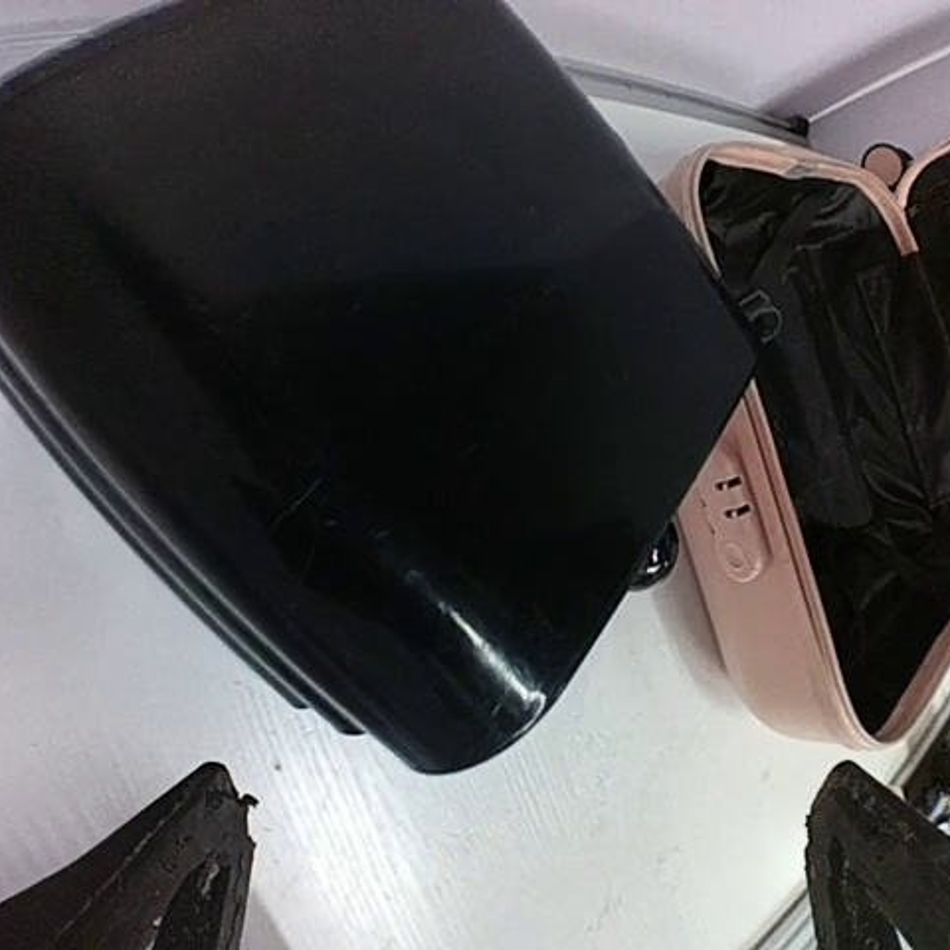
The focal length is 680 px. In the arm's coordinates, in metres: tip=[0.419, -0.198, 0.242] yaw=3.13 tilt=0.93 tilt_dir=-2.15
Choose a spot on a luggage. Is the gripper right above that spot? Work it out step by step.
Luggage: at (739, 515)
Spot straight below the gripper: (236, 704)
Gap right in the picture ≈ 0.232 m
Gap up in the picture ≈ 0.101 m
Picture right, in the arm's axes = (cos(yaw), sin(yaw)) = (cos(3.13), sin(3.13)) = (-1.000, 0.012)
Picture up, in the arm's axes = (-sin(yaw), cos(yaw)) = (-0.012, -1.000)
Move = gap right × picture right + gap up × picture up = 0.232 × (-1.000, 0.012) + 0.101 × (-0.012, -1.000) = (-0.233, -0.098) m
Goal = tip + move = (0.419, -0.198) + (-0.233, -0.098) = (0.186, -0.296) m
Distance to move = √((-0.233)² + (-0.098)²) = 0.253 m
Lined up (within 0.02 m)? 0.253 ≥ 0.02, so no
